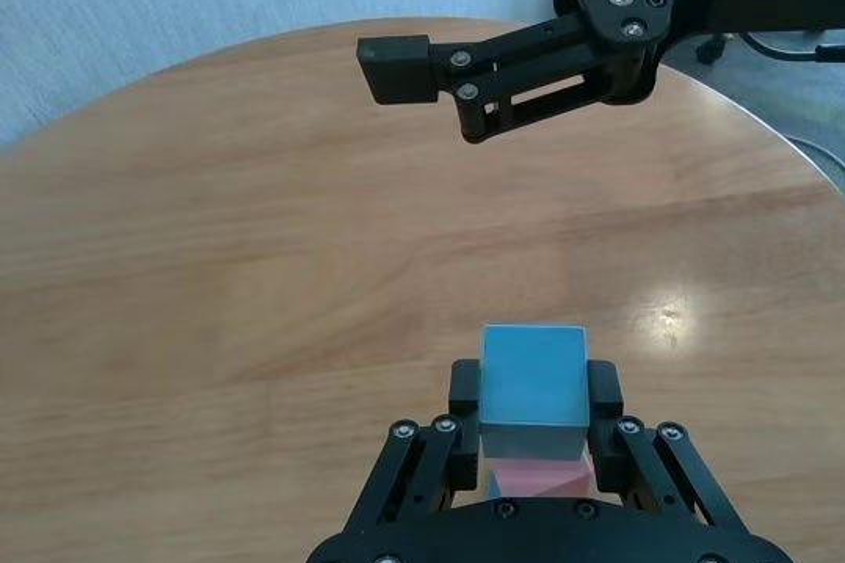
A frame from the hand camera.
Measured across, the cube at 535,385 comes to 28 mm.
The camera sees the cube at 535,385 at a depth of 165 mm.
